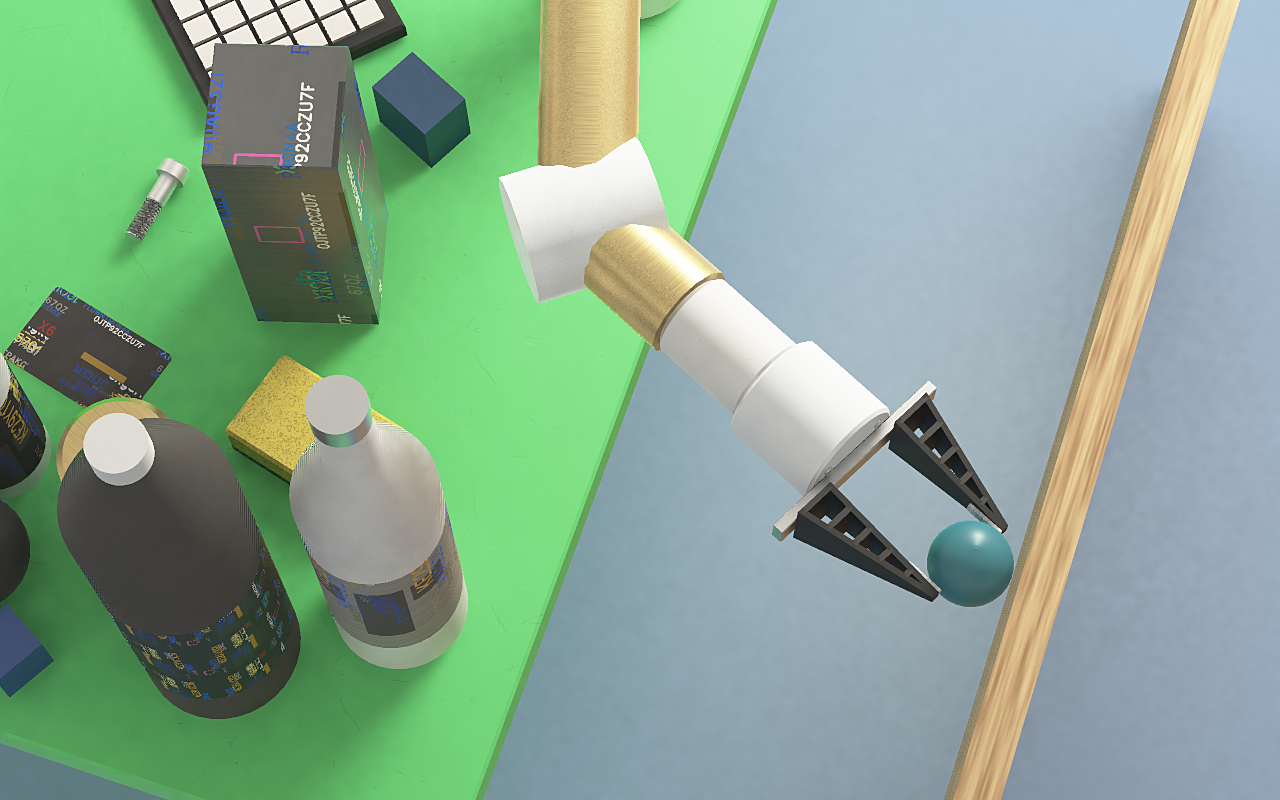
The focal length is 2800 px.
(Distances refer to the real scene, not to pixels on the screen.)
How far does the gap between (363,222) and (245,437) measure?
0.142 m

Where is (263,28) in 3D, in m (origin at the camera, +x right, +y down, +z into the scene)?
(-0.229, -0.226, 1.708)

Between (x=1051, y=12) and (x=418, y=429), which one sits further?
(x=1051, y=12)

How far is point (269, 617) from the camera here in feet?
4.863

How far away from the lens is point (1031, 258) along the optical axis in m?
2.357

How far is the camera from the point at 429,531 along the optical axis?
1.413 meters

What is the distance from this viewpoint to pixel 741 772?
2195 mm

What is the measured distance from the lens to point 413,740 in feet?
5.102

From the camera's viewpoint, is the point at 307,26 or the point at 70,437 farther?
the point at 307,26

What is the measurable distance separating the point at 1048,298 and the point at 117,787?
85.8cm

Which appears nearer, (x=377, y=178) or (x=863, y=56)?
(x=377, y=178)

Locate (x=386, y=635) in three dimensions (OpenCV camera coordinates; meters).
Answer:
(-0.137, 0.127, 1.512)

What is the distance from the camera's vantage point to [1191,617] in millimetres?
2235

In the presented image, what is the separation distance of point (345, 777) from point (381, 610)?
0.417ft

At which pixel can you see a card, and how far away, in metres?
(85,352), 1.647 metres

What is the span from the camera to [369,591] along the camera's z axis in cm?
144.2

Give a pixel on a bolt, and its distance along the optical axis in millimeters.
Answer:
(157, 197), 1669 millimeters

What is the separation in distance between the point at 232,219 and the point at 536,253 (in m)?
0.263

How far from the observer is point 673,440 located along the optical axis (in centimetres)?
230.2
